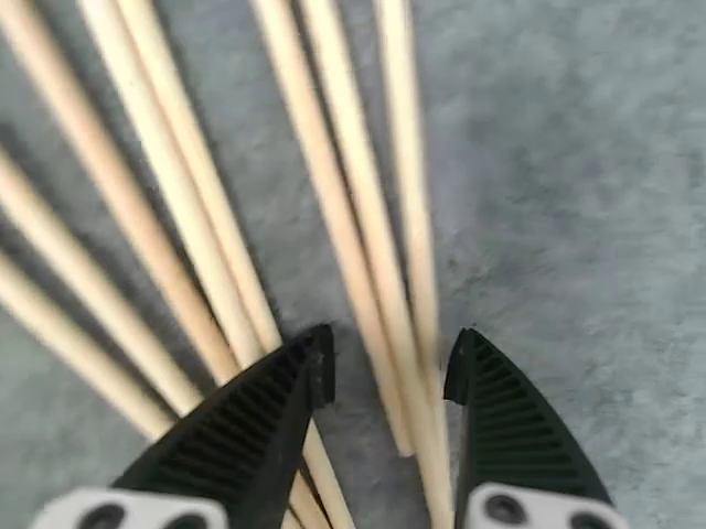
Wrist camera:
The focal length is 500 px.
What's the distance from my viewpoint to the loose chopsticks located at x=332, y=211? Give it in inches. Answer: 4.2
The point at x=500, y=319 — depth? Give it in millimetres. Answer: 130
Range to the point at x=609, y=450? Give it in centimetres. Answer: 15.7
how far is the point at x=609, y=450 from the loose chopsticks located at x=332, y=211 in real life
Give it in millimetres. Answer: 120
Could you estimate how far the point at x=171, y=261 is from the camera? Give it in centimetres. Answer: 10.2
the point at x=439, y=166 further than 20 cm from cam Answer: No.
